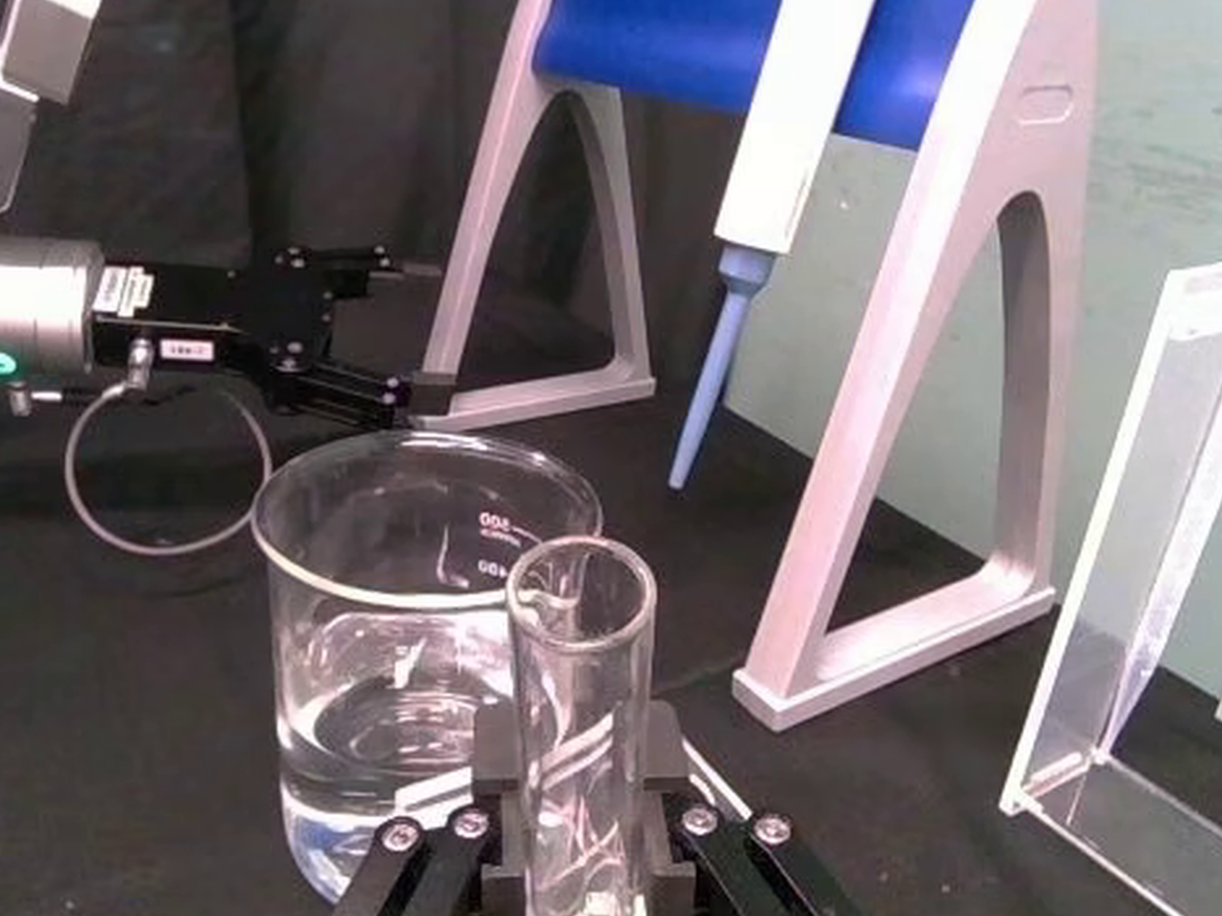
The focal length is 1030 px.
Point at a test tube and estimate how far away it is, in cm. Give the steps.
Position in the image: (600, 697)
Edge pixels: (522, 740), (642, 740)
Apparent size = 642 - 522 = 120 px
Physical size: about 1.5 cm
Distance from the camera = focal length * physical size / apparent size = 1030 * 1.5 / 120 = 12.9 cm
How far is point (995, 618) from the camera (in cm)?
43.3
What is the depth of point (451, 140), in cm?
92.8
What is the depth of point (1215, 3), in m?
0.638
